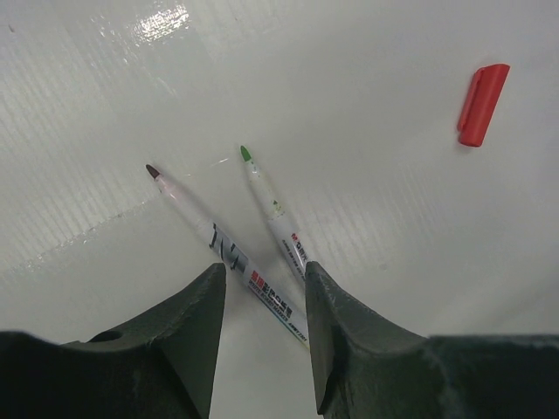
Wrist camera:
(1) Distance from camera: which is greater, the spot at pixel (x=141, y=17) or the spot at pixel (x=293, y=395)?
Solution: the spot at pixel (x=293, y=395)
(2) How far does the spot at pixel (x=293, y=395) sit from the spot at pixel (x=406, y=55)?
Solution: 7.4 inches
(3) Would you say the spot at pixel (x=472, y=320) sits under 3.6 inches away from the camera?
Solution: no
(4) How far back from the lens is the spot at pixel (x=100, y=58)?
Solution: 5.5 inches
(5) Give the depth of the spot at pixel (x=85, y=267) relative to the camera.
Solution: 6.0 inches
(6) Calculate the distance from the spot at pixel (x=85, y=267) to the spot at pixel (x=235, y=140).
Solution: 3.5 inches
